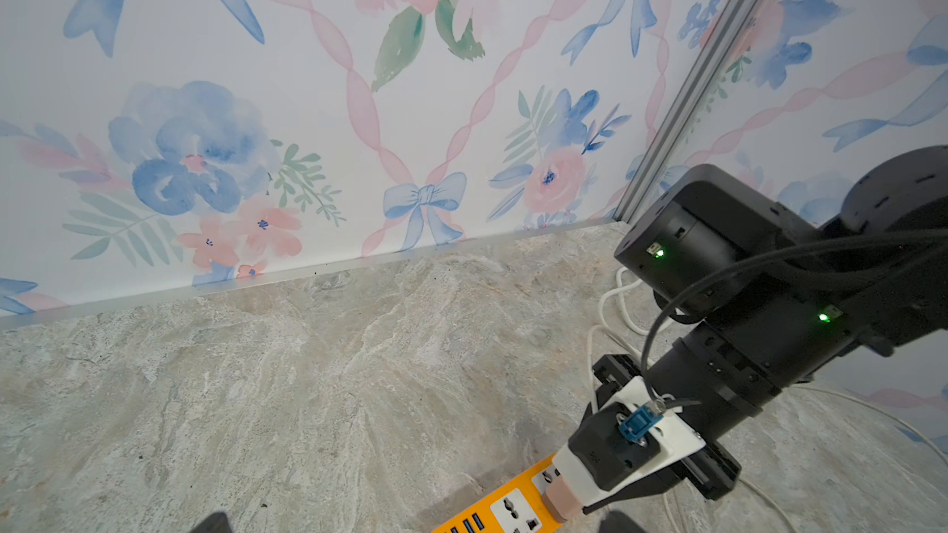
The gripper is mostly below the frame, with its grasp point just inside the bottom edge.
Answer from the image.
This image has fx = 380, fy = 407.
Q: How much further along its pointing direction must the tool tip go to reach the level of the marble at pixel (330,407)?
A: approx. 251 mm
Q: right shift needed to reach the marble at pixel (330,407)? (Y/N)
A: N
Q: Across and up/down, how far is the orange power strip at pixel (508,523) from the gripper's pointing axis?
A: right by 75 mm, then down by 204 mm
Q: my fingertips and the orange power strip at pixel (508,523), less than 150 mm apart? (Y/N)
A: N
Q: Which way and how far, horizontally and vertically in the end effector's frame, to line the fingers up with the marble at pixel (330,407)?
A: left by 92 mm, then down by 176 mm
